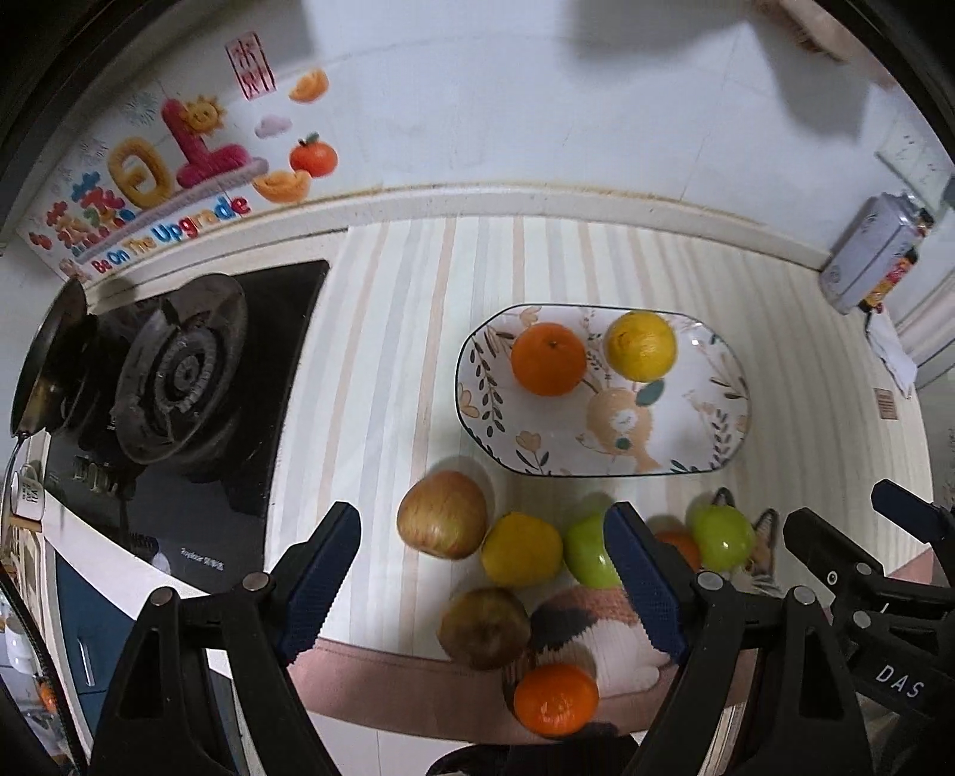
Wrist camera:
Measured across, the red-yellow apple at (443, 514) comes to 6.2 centimetres.
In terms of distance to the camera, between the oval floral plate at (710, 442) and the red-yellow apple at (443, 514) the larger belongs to the oval floral plate.
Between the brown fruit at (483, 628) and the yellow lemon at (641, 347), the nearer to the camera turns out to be the brown fruit.
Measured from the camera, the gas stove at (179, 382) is 33.2 centimetres away.
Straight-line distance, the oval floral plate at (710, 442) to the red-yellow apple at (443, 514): 24.1 centimetres.
